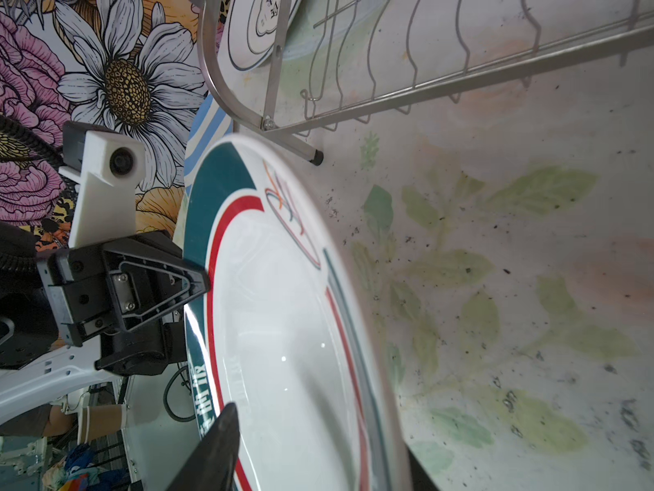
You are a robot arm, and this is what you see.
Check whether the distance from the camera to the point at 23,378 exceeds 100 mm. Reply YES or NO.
YES
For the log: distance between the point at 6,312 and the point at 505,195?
419 mm
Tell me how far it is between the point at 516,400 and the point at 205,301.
219 mm
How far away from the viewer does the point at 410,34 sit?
270 mm
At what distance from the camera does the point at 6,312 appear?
215 mm
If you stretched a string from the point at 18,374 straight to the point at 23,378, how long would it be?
9 mm
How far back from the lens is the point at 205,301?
191 mm
